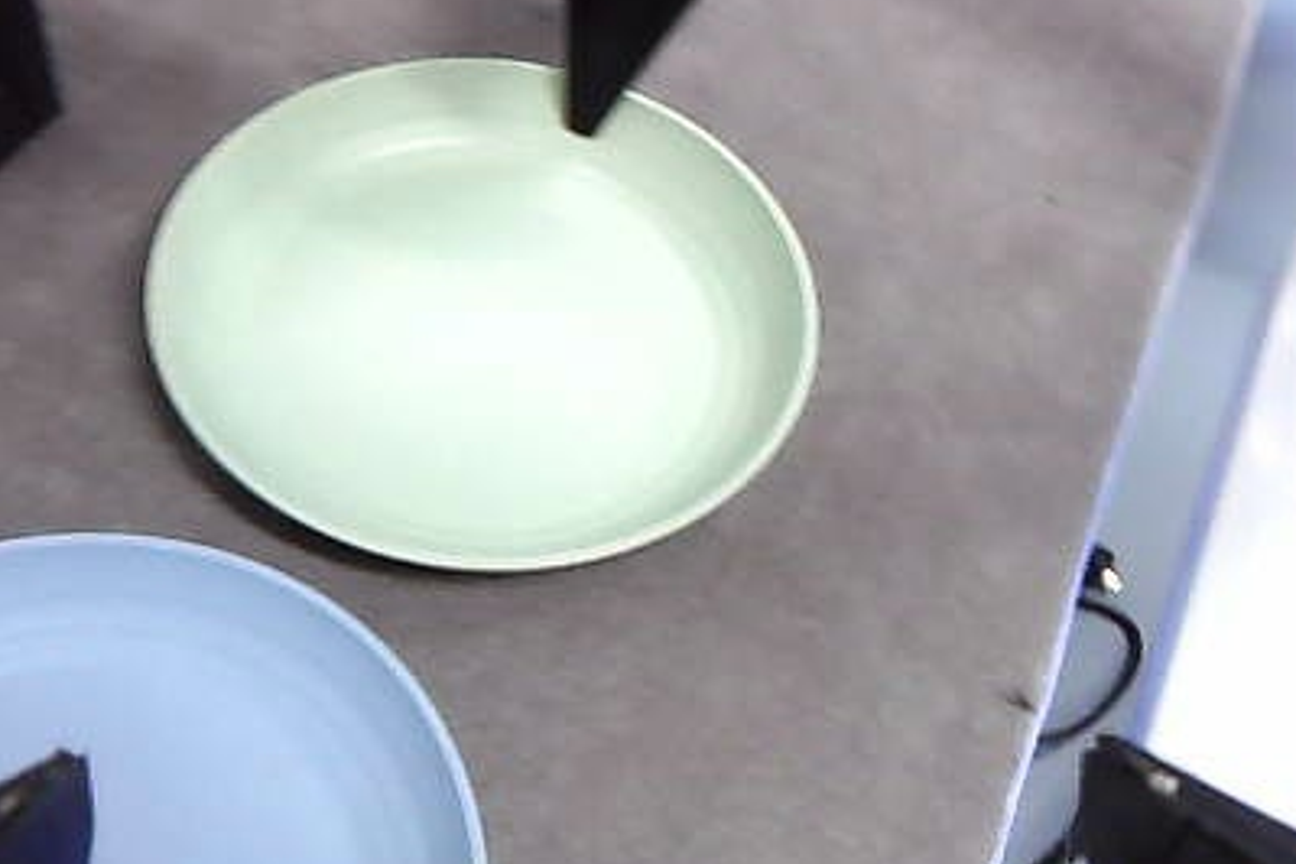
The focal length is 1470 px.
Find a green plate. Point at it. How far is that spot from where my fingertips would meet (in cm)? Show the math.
Where the fingertips would meet: at (588, 794), depth ≈ 13.3 cm
Green plate: at (482, 339), depth ≈ 46.5 cm
Forward = object depth - fingertip depth = 46.5 - 13.3 = 33.2 cm
Right of the fingertips ≈ -3.4 cm
Down from the fingertips ≈ -7.7 cm
Total distance = sqrt(forward^2 + right^2 + down^2) = sqrt(33.2^2 + (-3.4)^2 + (-7.7)^2) = 34.3 cm
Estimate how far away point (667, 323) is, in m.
0.48
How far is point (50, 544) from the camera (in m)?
0.38
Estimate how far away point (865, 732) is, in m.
0.40
